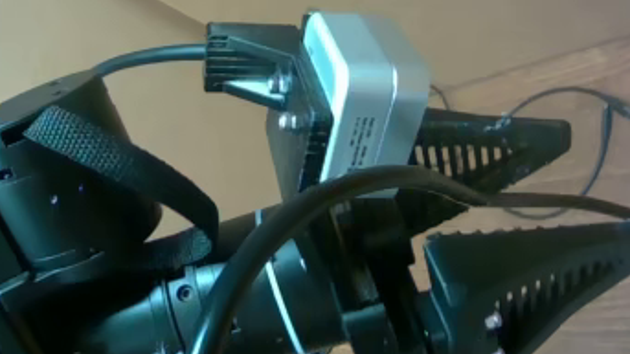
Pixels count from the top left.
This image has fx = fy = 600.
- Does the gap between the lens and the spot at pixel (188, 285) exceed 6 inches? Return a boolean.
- true
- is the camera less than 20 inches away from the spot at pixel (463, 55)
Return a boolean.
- false
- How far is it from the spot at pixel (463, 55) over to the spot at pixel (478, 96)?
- Estimated: 3.5 inches.
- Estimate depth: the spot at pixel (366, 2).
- Depth: 30.4 inches.
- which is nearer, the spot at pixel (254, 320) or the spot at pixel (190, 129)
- That would be the spot at pixel (254, 320).
